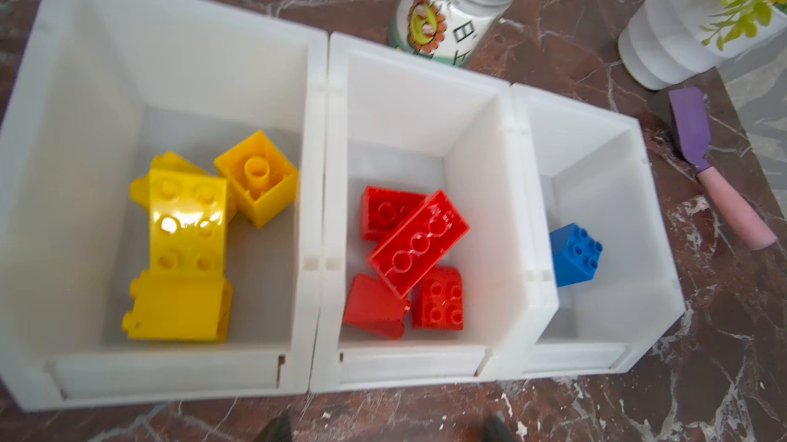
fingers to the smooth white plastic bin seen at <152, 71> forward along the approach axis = 0.146 meters.
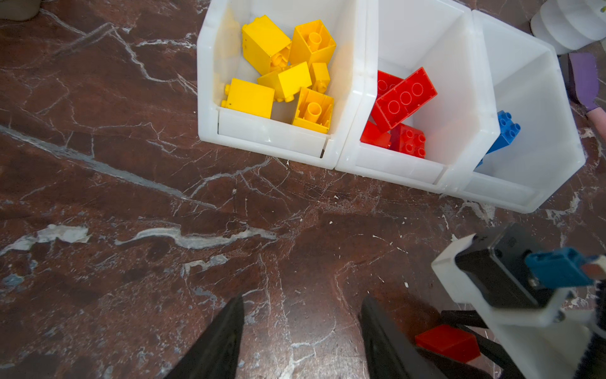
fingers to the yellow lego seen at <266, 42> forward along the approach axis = 0.182 meters.
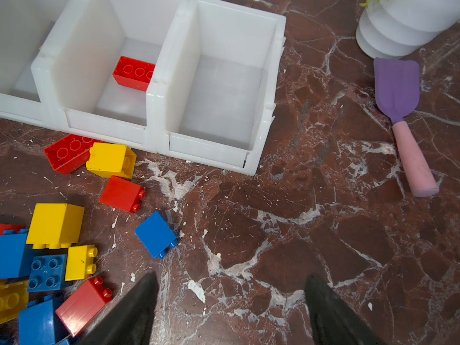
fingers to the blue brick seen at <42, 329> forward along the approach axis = 0.045 meters.
